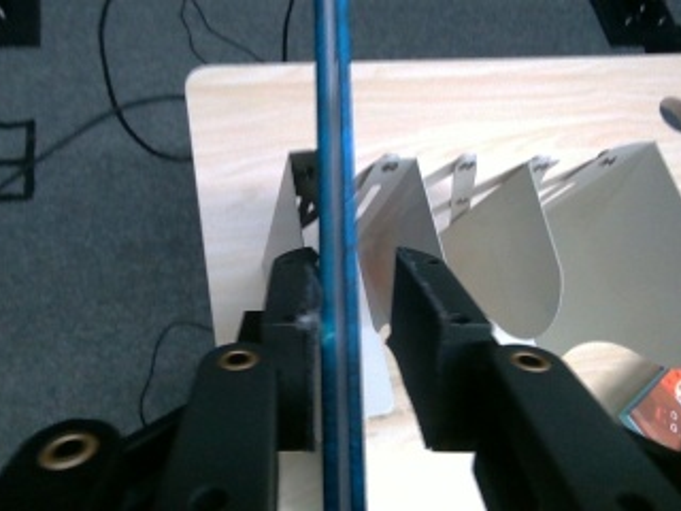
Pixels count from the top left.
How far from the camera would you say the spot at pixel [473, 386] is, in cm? 7.9
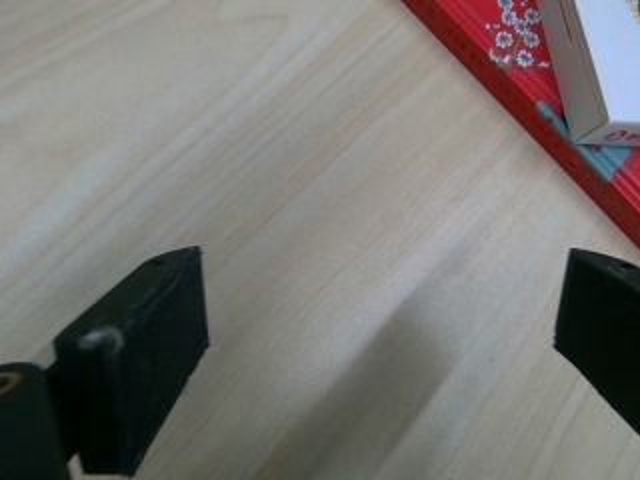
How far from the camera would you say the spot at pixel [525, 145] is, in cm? 15.3
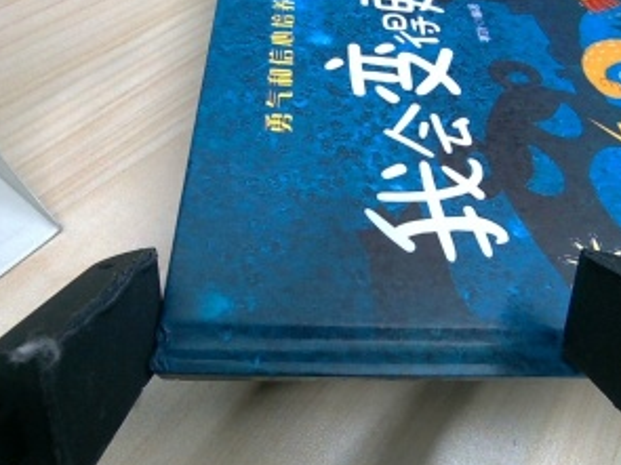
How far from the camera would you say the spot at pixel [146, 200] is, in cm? 15.6
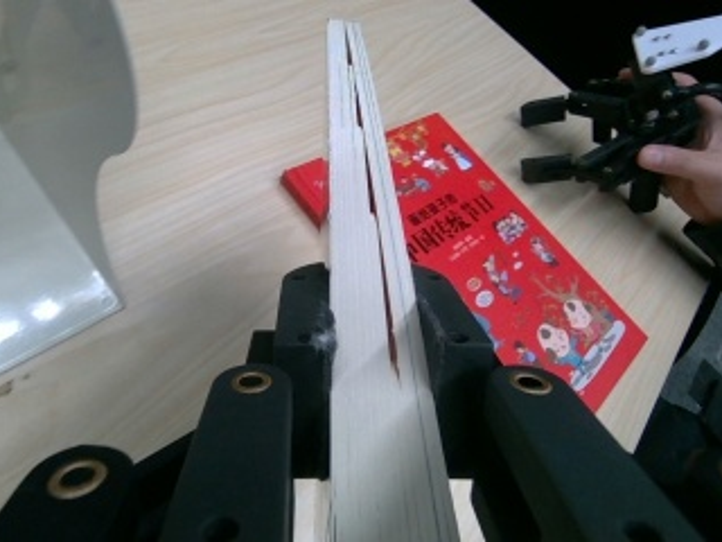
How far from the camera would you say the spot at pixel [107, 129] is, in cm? 17.7
